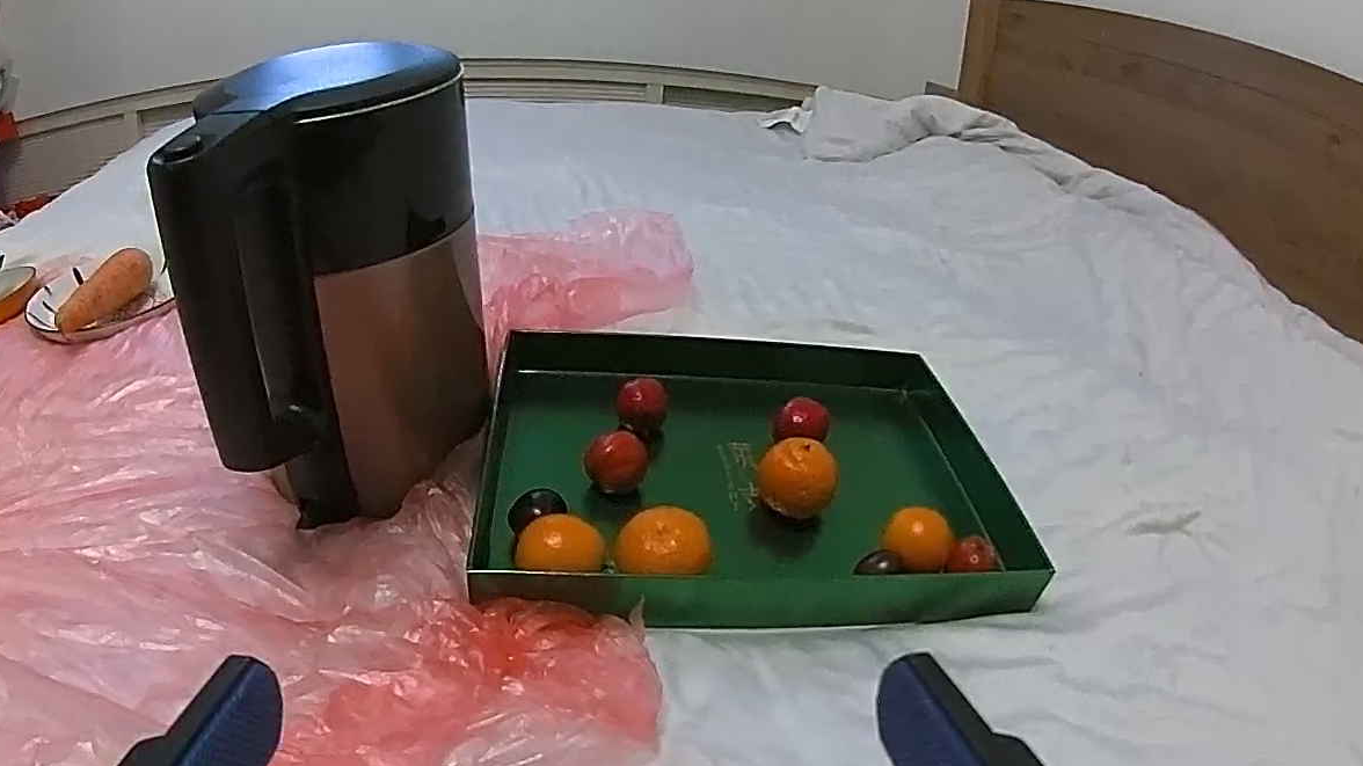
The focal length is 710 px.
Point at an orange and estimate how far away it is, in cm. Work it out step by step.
Location: (667, 540)
Edges: (614, 541), (709, 541)
Size in pixels = 709 - 614 = 95 px
Actual size ≈ 4.4 cm
Depth = focal length * actual size / size in pixels = 710 * 4.4 / 95 = 32.9 cm
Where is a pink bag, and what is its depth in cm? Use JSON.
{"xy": [49, 524], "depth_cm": 31.4}
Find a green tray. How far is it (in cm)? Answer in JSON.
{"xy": [904, 445], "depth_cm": 44.5}
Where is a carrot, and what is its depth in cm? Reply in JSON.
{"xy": [125, 272], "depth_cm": 56.3}
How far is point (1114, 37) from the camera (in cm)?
92.1
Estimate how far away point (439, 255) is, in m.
0.322
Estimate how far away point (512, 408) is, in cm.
45.4
